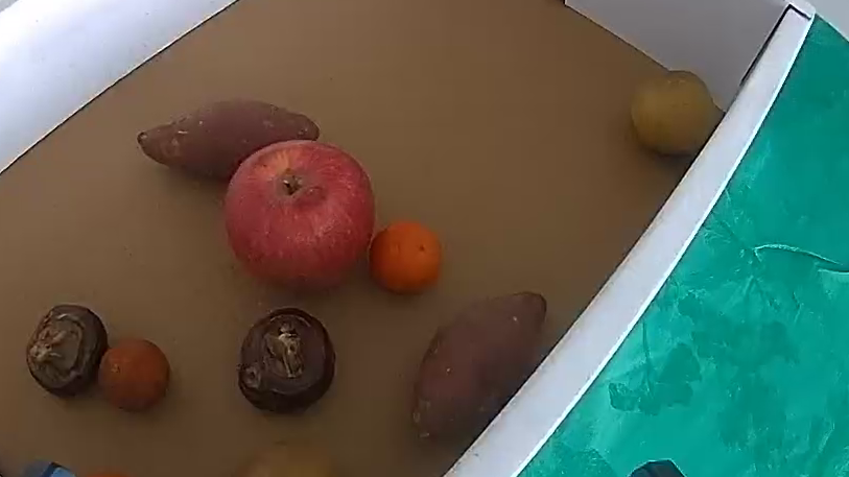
**Question:** In the real world, how wide is the red apple @ (x=299, y=201)? Reply in plain English.
**Answer:** 2.4 inches or so.

**Question:** Estimate the camera's range to the green cloth @ (x=839, y=362). Reply in plain English.
**Answer:** It's about 11.0 inches away.

**Question:** Could you tell me how far apart the sweet potato @ (x=485, y=353) and the green cloth @ (x=839, y=362) really are? Reply in plain English.
**Answer:** They're about 8.7 inches apart.

**Question:** From the camera, how far is the sweet potato @ (x=485, y=353)? Reply in plain English.
**Answer:** Approximately 9.9 inches.

